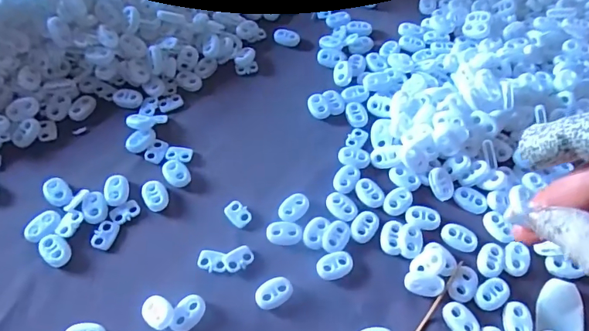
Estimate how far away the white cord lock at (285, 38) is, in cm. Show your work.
Opposite edges: (273, 34), (300, 41)
True size ≈ 2.4 cm
Size in the image = √((300 - 273)² + (41 - 34)²) = 28 px
Focal length ≈ 450 px
Depth = focal length · true size / size in the image = 450 · 2.4 / 28 = 38.6 cm
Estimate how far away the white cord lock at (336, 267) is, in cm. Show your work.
Opposite edges: (316, 265), (353, 265)
True size ≈ 2.3 cm
Size in the image = 353 - 316 = 37 px
Depth = focal length · true size / size in the image = 450 · 2.3 / 37 = 28.0 cm
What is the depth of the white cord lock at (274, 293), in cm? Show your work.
Opposite edges: (256, 303), (290, 282)
True size ≈ 2.4 cm
Size in the image = √((290 - 256)² + (303 - 282)²) = 40 px
Depth = focal length · true size / size in the image = 450 · 2.4 / 40 = 27.0 cm
